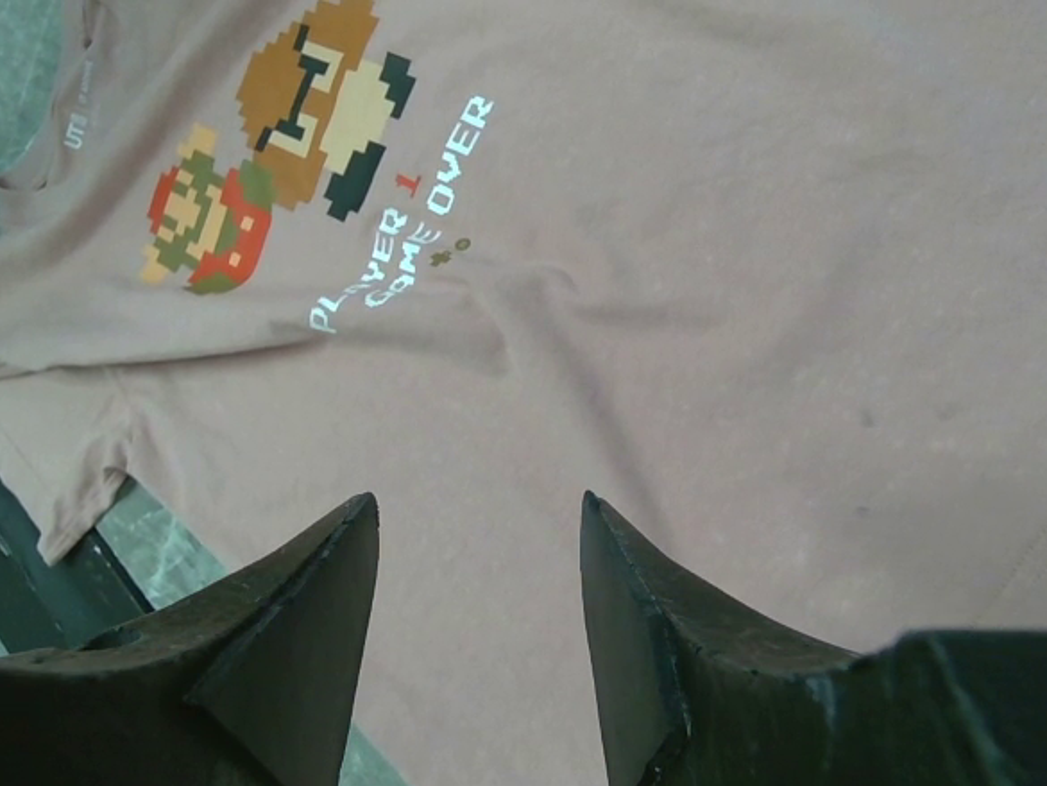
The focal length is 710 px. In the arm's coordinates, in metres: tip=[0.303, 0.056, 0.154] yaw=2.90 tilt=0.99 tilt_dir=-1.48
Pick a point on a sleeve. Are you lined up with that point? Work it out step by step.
Sleeve: at (51, 430)
Where the gripper would land, going straight down: (655, 486)
Error right in the picture ~ -0.395 m
Error up in the picture ~ 0.027 m
Picture right, in the arm's axes = (cos(yaw), sin(yaw)) = (cos(2.90), sin(2.90)) = (-0.971, 0.239)
Picture up, in the arm's axes = (-sin(yaw), cos(yaw)) = (-0.239, -0.971)
Move = error right * picture right + error up * picture up = -0.395 * (-0.971, 0.239) + 0.027 * (-0.239, -0.971) = (0.377, -0.121) m
Goal = tip + move = (0.303, 0.056) + (0.377, -0.121) = (0.680, -0.065) m
Length of the move = sqrt(0.377**2 + (-0.121)**2) = 0.396 m
Lined up (within 0.02 m)? 0.396 >= 0.02, so no
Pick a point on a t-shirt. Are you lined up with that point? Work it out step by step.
T-shirt: at (473, 260)
Where the gripper would land, going straight down: (655, 486)
Error right in the picture ~ -0.079 m
Error up in the picture ~ 0.099 m
Picture right, in the arm's axes = (cos(yaw), sin(yaw)) = (cos(2.90), sin(2.90)) = (-0.971, 0.239)
Picture up, in the arm's axes = (-sin(yaw), cos(yaw)) = (-0.239, -0.971)
Move = error right * picture right + error up * picture up = -0.079 * (-0.971, 0.239) + 0.099 * (-0.239, -0.971) = (0.053, -0.115) m
Goal = tip + move = (0.303, 0.056) + (0.053, -0.115) = (0.356, -0.059) m
Length of the move = sqrt(0.053**2 + (-0.115)**2) = 0.127 m
Lined up (within 0.02 m)? 0.127 >= 0.02, so no
